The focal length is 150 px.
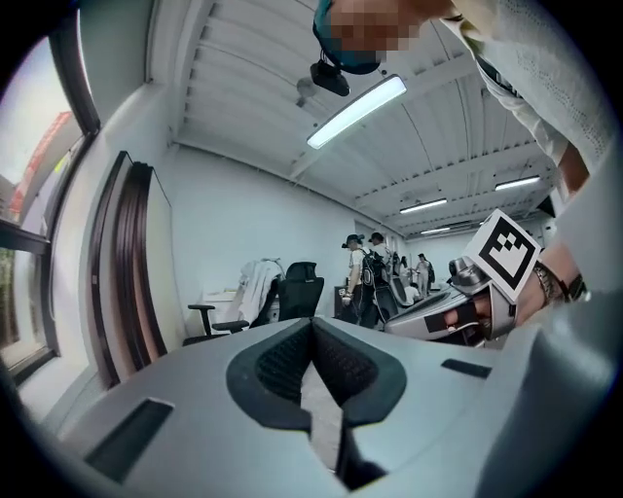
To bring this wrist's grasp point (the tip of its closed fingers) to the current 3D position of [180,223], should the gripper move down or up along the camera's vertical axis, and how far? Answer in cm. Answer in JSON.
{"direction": "up", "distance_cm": 38.9}

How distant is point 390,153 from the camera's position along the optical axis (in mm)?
2091

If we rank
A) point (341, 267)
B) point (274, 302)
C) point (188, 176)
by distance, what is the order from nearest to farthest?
point (274, 302) < point (188, 176) < point (341, 267)

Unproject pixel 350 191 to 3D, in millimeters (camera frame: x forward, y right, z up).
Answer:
(3350, 935, 1409)

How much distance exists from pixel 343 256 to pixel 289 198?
6.137ft

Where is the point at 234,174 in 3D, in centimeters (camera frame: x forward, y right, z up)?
(203.5, -124.5, 119.4)

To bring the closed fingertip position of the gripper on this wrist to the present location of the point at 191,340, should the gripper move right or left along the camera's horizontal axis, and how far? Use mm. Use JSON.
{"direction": "left", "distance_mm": 965}

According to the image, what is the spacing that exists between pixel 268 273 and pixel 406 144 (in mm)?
2778

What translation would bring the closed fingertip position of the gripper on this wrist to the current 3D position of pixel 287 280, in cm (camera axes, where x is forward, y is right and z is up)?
(113.7, -22.1, -22.0)

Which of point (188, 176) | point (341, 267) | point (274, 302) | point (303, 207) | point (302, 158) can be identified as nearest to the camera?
point (274, 302)

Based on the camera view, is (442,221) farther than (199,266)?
Yes

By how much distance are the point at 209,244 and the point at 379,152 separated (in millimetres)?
3015

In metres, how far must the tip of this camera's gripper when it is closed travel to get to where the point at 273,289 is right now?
1.221

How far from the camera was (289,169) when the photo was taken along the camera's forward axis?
2.616 m

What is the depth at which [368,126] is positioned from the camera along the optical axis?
1.687 m

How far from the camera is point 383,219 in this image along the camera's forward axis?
14.199 feet

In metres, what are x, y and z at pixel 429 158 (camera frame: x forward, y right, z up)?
(1.963, 2.109, 1.642)

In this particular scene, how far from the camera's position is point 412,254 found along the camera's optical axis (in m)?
4.649

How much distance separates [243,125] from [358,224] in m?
3.671

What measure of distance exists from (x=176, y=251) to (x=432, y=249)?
6.576 m

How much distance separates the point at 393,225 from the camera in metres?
4.530

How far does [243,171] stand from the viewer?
2143mm

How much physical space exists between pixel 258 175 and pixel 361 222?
3.096m

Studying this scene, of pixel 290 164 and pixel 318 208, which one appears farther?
pixel 318 208

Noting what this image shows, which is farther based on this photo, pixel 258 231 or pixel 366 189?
pixel 366 189

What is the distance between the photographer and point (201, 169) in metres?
1.692

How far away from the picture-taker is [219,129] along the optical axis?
64.63 inches
